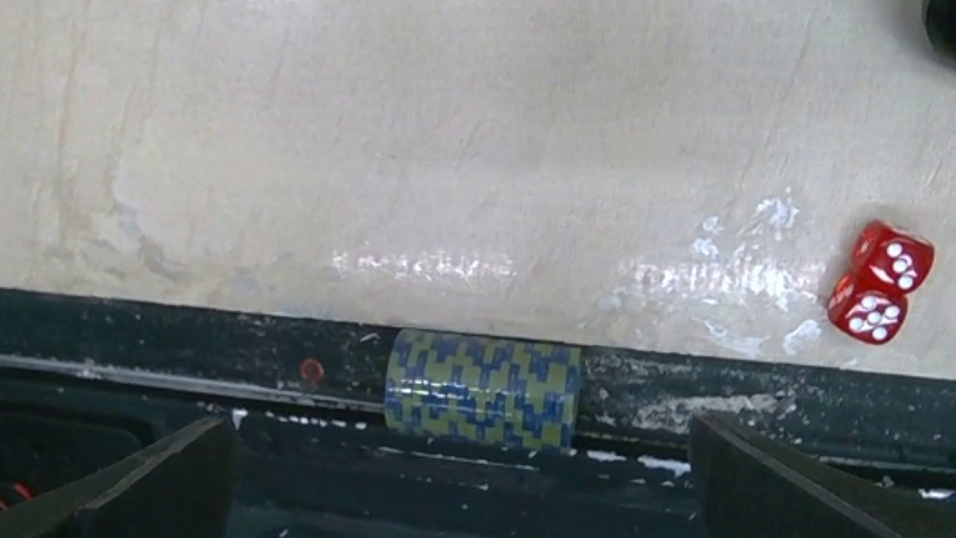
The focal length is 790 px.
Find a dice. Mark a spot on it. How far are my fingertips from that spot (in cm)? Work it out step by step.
Where the fingertips would meet: at (463, 433), depth ≈ 14.6 cm
Dice: at (866, 309), depth ≈ 24.1 cm
Forward = object depth − fingertip depth = 24.1 − 14.6 = 9.5 cm
Right of the fingertips ≈ 12.2 cm
Down from the fingertips ≈ -1.4 cm
Straight-line distance = √(forward² + right² + down²) = √(9.5² + 12.2² + (-1.4)²) = 15.5 cm
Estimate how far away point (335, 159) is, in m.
0.28
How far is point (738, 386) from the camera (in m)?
0.28
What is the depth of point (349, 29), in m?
0.27
